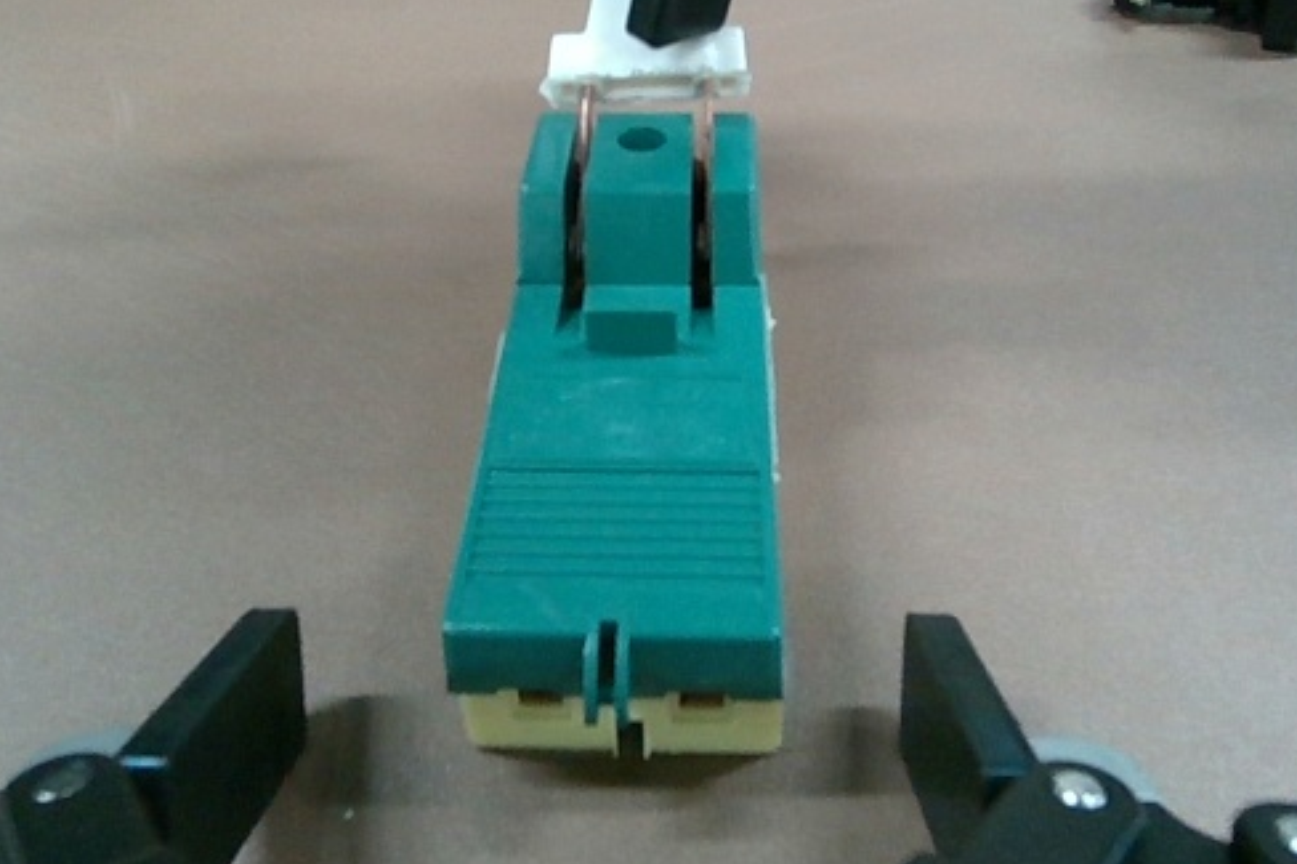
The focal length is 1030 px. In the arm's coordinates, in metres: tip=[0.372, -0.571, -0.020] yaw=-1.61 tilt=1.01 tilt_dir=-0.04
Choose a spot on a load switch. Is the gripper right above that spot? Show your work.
Load switch: at (617, 466)
Going straight down, the gripper lands at: (600, 677)
Gap right in the image ≈ 0.005 m
Gap up in the image ≈ 0.009 m
Image right, in the arm's axes = (cos(yaw), sin(yaw)) = (cos(-1.61), sin(-1.61)) = (-0.039, -0.999)
Image up, in the arm's axes = (-sin(yaw), cos(yaw)) = (0.999, -0.039)
Move = gap right * image right + gap up * image up = 0.005 * (-0.039, -0.999) + 0.009 * (0.999, -0.039) = (0.009, -0.005) m
New position = tip + move = (0.372, -0.571) + (0.009, -0.005) = (0.381, -0.576) m
Distance to move = sqrt(0.009^2 + (-0.005)^2) = 0.010 m
Lined up (within 0.02 m)? 0.010 < 0.02, so yes
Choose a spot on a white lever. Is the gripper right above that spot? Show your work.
White lever: at (644, 49)
Going straight down, the gripper lands at: (600, 677)
Gap right in the image ≈ 0.008 m
Gap up in the image ≈ 0.101 m
Image right, in the arm's axes = (cos(yaw), sin(yaw)) = (cos(-1.61), sin(-1.61)) = (-0.039, -0.999)
Image up, in the arm's axes = (-sin(yaw), cos(yaw)) = (0.999, -0.039)
Move = gap right * image right + gap up * image up = 0.008 * (-0.039, -0.999) + 0.101 * (0.999, -0.039) = (0.101, -0.012) m
New position = tip + move = (0.372, -0.571) + (0.101, -0.012) = (0.473, -0.583) m
Distance to move = sqrt(0.101^2 + (-0.012)^2) = 0.102 m
Lined up (within 0.02 m)? 0.102 >= 0.02, so no
